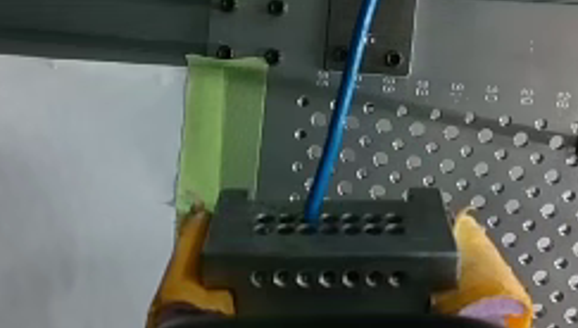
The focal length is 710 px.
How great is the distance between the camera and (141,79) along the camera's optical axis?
1.474ft

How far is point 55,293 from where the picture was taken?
478 millimetres

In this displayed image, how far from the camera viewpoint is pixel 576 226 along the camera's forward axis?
41.3cm

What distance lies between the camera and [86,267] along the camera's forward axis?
1.544 ft

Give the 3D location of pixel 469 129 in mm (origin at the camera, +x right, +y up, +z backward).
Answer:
(107, 20, -417)

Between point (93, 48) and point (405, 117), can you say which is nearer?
point (405, 117)

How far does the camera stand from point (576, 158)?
1.343ft

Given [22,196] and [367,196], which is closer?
[367,196]

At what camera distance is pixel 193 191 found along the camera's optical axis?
45.1 cm

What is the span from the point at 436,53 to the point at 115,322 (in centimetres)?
26.5

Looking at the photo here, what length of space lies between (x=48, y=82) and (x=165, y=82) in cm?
7.6

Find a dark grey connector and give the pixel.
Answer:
(329, 238)

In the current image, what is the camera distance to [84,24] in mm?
457

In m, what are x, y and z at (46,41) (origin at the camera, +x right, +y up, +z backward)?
(-0.154, 0.078, -0.462)

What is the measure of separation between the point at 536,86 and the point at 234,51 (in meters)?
0.180

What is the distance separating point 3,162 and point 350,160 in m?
0.226

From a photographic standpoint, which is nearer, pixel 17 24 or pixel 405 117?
pixel 405 117

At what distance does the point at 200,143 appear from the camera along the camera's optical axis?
17.57 inches
